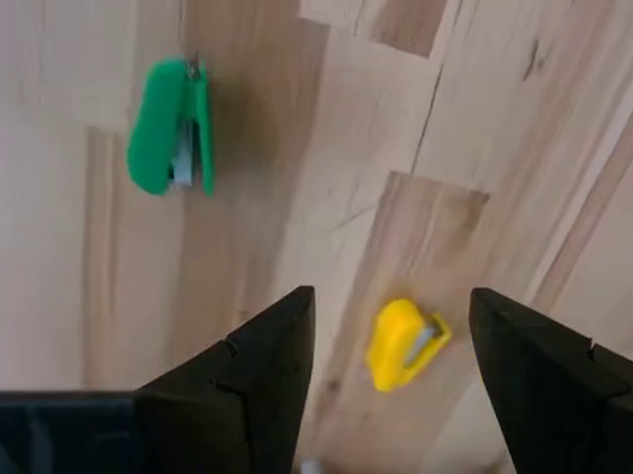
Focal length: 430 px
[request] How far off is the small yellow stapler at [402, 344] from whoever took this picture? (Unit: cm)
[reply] 17.3 cm
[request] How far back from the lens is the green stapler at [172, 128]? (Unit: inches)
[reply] 4.9 in
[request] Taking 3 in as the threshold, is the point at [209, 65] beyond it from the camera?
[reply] yes
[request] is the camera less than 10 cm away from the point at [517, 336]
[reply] yes
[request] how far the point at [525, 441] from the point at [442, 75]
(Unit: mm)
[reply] 116 mm
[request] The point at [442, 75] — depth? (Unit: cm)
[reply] 14.3 cm
